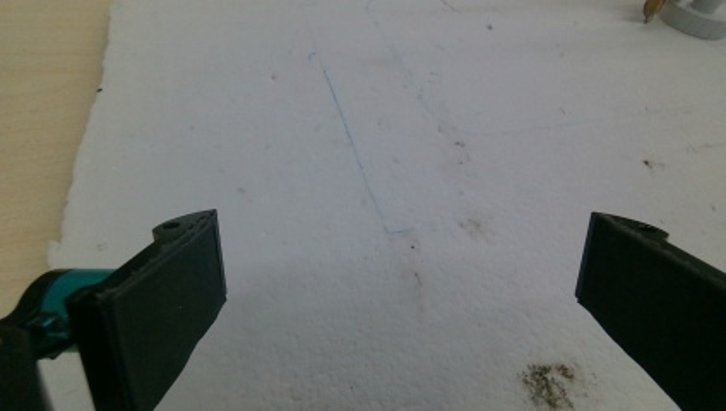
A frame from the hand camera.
Which is the closer of the two, the spot at pixel [163, 372] or the spot at pixel [84, 254]?
Options: the spot at pixel [163, 372] | the spot at pixel [84, 254]
the spot at pixel [163, 372]

Let me know the depth of the spot at pixel [555, 336].
Options: 62 cm | 31 cm | 15 cm | 8 cm
15 cm

Guess how far the spot at pixel [589, 298] is from the lens.
Options: 4 cm | 6 cm | 9 cm
9 cm

whats closer to the camera the spot at pixel [502, 88] or the spot at pixel [488, 351]
Options: the spot at pixel [502, 88] | the spot at pixel [488, 351]
the spot at pixel [488, 351]

Give me the range from the camera to the spot at pixel [305, 238].
Options: 17 cm | 55 cm | 101 cm | 31 cm
17 cm

How far apart are the spot at pixel [555, 336] and the spot at pixel [84, 254] in real space, point to point?
Options: 20 cm | 43 cm | 95 cm | 9 cm
20 cm

